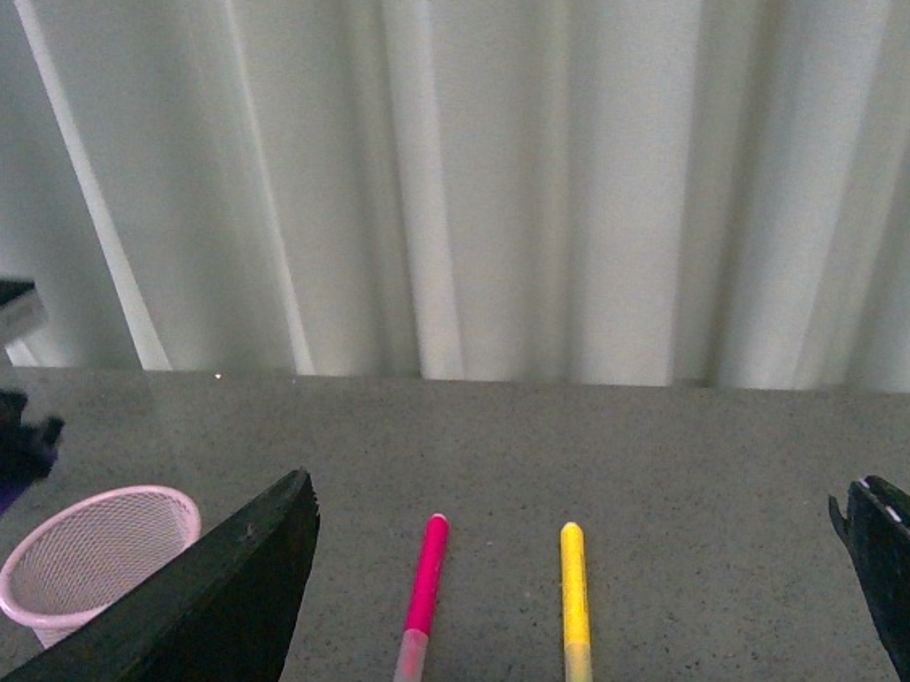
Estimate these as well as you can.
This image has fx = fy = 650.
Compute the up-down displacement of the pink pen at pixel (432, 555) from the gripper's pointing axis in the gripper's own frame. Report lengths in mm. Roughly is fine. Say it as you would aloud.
Down two hundred seventy-four millimetres
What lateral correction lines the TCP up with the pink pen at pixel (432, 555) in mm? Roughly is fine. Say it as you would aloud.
Left sixty-seven millimetres
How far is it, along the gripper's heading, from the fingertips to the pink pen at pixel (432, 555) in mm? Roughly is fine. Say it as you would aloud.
Two hundred thirty-five millimetres
